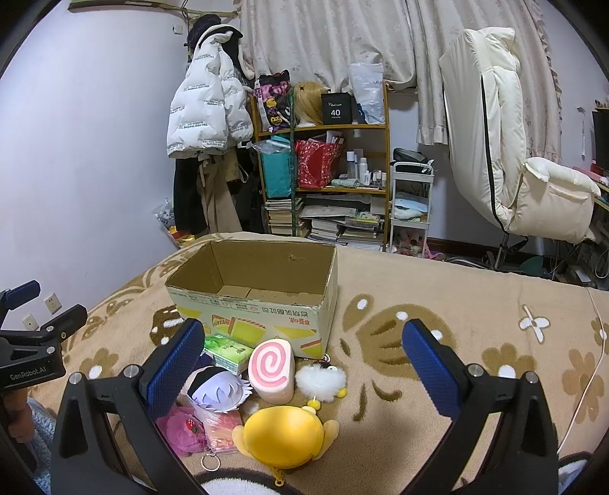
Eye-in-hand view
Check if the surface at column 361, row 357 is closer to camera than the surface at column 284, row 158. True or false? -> true
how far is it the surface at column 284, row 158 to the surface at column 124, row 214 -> 38.2in
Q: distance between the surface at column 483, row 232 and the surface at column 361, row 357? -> 54.0in
